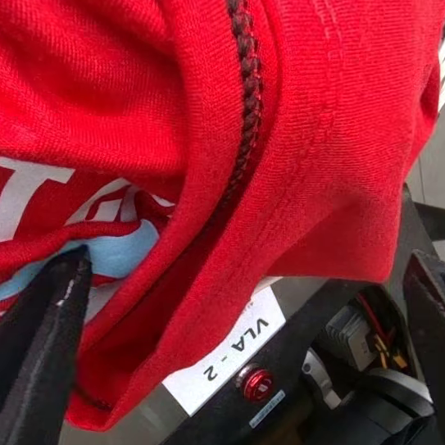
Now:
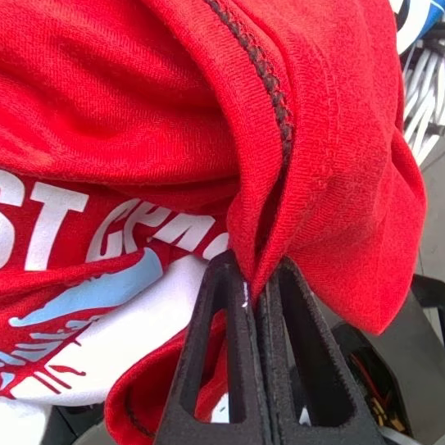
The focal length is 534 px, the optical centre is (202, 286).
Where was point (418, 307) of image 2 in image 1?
[427, 240]
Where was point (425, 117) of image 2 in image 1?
out of view
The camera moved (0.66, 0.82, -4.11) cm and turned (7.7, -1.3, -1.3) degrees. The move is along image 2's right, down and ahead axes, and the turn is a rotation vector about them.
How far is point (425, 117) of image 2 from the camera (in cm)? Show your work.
Same point in image 1: out of view, so can't triangulate
Estimated depth ≈ 28.6 cm
